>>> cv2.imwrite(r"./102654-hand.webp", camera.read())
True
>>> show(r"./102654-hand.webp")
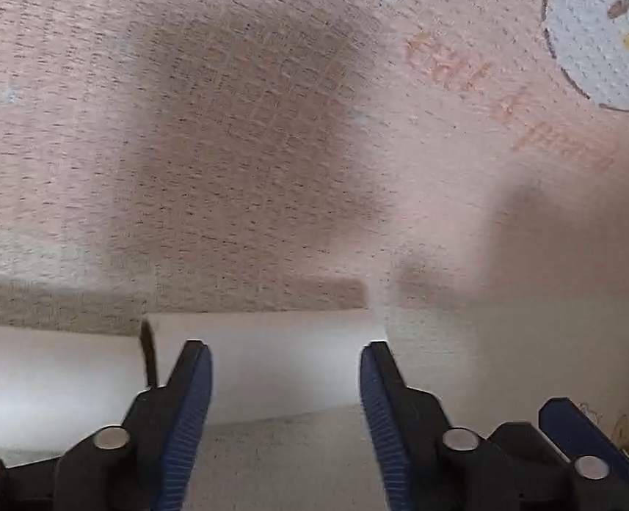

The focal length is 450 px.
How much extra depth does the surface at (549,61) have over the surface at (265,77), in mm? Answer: 22
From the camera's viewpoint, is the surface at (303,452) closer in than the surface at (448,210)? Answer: yes
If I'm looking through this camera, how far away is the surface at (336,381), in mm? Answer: 210
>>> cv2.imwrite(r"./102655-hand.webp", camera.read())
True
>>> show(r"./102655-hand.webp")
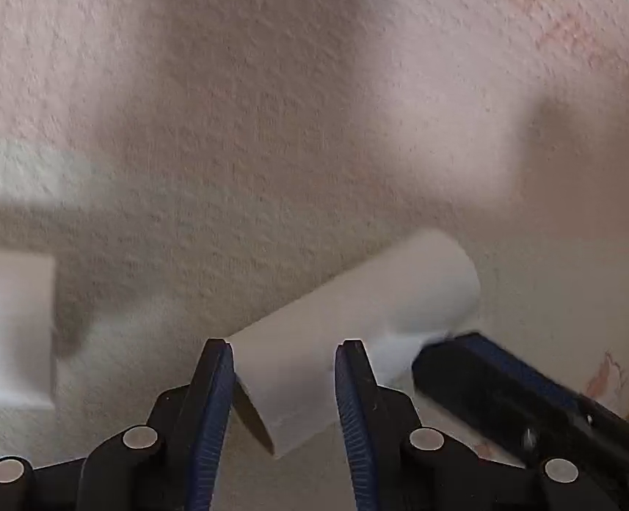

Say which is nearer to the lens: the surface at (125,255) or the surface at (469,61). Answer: surface at (125,255)
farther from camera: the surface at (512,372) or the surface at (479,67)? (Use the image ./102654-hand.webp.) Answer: surface at (512,372)
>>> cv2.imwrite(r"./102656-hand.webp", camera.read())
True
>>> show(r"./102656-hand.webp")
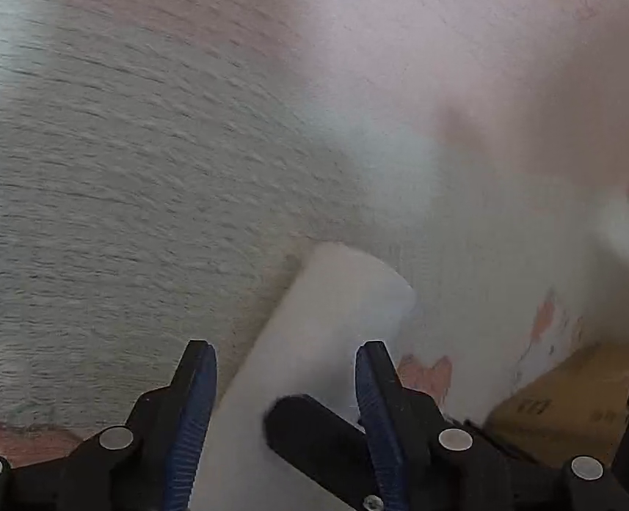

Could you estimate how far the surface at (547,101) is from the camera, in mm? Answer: 281
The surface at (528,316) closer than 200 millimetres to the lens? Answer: no
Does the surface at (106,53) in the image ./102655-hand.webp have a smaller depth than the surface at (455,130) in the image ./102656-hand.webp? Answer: yes
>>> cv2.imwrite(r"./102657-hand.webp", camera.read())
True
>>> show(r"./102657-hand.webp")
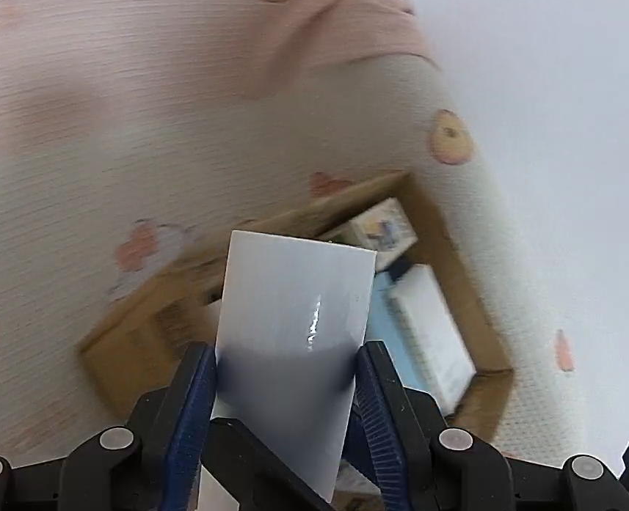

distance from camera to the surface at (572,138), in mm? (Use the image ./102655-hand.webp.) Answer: 235
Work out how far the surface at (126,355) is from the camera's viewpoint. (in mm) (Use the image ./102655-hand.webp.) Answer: 146
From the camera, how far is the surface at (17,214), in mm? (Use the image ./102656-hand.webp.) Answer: 103
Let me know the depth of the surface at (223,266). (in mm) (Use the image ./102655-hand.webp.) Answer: 163
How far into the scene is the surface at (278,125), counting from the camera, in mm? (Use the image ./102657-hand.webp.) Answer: 490
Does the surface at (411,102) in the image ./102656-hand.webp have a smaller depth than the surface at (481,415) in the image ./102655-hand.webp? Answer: no
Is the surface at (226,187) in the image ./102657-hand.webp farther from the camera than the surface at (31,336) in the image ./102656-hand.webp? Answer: yes
